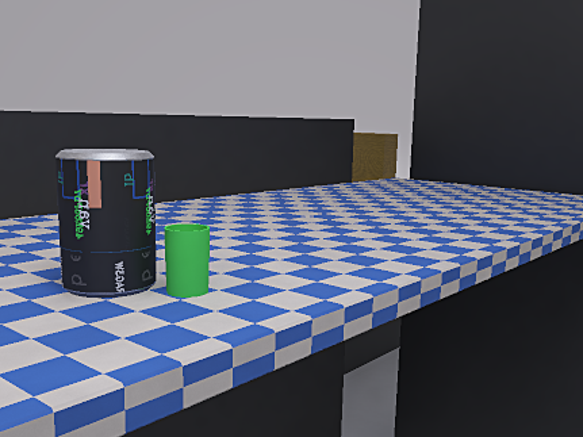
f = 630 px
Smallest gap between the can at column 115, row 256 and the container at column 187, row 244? 1.1 centimetres
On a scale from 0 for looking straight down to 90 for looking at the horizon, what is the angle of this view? 81 degrees
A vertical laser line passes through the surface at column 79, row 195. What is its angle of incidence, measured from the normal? 90 degrees
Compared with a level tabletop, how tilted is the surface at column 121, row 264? 90 degrees
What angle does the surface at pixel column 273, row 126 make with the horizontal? 90 degrees
